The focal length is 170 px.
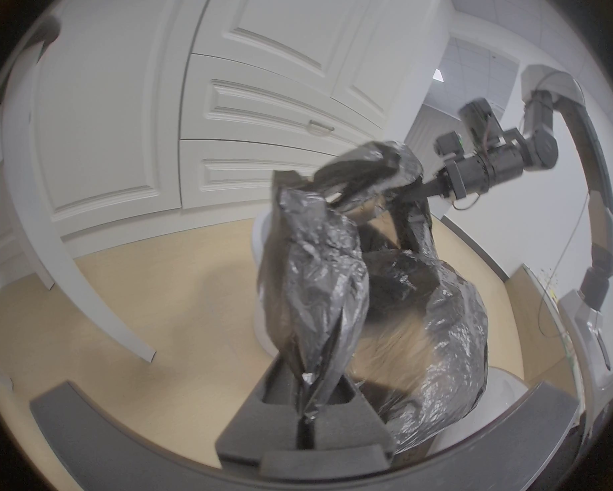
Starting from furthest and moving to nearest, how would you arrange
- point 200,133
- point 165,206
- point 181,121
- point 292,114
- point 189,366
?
point 292,114 → point 165,206 → point 200,133 → point 181,121 → point 189,366

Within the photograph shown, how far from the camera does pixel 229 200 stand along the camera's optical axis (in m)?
0.476

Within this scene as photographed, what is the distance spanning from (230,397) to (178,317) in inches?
7.19

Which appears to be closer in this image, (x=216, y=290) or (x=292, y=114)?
(x=216, y=290)

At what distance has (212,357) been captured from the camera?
0.254m

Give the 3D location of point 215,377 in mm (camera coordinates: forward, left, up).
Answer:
(229, 157, -228)

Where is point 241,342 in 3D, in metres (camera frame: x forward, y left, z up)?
(0.296, 0.127, -0.188)

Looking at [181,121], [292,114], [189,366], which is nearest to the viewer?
[189,366]

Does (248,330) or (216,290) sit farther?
(216,290)

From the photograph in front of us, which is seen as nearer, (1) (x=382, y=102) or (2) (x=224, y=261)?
(2) (x=224, y=261)

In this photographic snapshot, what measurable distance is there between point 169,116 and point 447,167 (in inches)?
18.90

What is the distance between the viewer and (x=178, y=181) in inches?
13.47

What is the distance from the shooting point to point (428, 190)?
0.197m

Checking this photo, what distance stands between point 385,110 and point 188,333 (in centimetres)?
100.6

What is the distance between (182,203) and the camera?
381mm

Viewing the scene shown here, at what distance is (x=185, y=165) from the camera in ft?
1.075

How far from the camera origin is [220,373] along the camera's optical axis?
0.238m

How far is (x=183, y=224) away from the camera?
0.428 metres

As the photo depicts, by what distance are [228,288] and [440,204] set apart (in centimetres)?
240.5

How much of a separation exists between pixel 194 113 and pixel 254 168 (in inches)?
8.64

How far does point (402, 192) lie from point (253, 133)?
1.237ft

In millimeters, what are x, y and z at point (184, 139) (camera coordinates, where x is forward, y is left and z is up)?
(289, 263, 232)

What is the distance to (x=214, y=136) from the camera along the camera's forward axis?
1.076 ft
